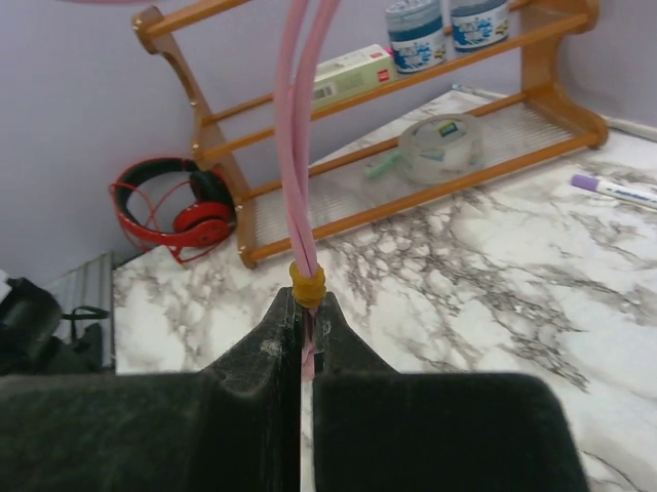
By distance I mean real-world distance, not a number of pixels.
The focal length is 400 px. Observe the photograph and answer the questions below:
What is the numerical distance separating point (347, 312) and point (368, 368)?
1.201 feet

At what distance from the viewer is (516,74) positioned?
0.662 m

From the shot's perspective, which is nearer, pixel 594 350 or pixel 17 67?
pixel 594 350

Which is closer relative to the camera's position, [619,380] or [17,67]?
[619,380]

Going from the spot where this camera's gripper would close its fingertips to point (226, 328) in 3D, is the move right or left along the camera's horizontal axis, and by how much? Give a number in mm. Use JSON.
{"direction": "left", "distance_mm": 120}

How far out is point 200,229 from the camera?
0.582 meters

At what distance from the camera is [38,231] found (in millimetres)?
649

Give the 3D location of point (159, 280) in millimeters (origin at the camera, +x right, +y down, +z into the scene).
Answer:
(-257, 47, 600)

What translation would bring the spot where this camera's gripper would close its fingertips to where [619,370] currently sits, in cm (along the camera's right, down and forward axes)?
(23.0, 7.6, 16.1)

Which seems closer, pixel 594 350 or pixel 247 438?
pixel 247 438

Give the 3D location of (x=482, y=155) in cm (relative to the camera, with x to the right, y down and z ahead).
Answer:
(20.8, -12.9, 55.2)

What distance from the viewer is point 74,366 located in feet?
1.483

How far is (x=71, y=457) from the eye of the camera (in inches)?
1.18

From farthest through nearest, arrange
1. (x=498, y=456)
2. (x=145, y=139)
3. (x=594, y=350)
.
(x=145, y=139)
(x=594, y=350)
(x=498, y=456)

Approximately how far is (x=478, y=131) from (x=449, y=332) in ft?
0.950

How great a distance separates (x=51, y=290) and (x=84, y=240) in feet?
0.328

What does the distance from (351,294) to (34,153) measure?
52.5cm

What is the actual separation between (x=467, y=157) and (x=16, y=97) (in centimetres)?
62.5

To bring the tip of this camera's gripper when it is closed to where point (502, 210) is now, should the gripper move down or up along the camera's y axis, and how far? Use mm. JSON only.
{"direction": "up", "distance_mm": 66}

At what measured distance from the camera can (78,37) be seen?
0.550 m

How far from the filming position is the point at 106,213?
679mm

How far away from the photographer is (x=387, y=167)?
59.5 centimetres

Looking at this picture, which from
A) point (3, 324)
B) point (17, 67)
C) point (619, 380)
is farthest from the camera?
point (17, 67)

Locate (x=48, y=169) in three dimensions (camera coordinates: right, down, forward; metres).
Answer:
(-0.436, -0.122, 0.612)

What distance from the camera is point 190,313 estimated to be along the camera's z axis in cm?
52.2

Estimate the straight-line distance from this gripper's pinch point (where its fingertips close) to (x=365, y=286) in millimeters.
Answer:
316

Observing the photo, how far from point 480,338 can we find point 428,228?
175 millimetres
